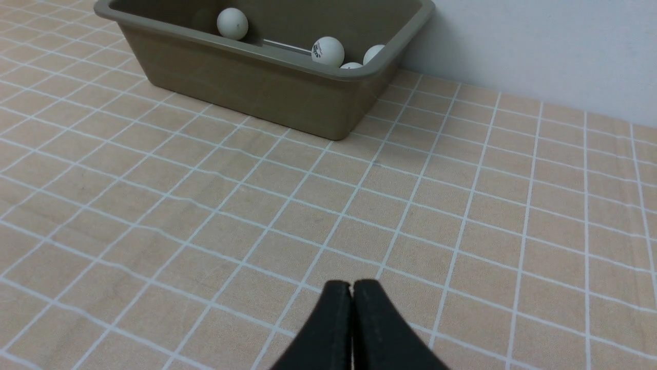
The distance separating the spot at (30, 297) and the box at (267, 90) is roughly 25.5 cm.
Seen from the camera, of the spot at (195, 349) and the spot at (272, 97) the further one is the spot at (272, 97).
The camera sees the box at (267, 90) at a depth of 44.7 cm.
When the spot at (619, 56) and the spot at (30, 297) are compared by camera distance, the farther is the spot at (619, 56).
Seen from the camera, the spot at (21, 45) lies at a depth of 58.6 cm.
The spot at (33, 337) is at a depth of 29.1 cm.
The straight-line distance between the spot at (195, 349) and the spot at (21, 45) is 51.3 cm.
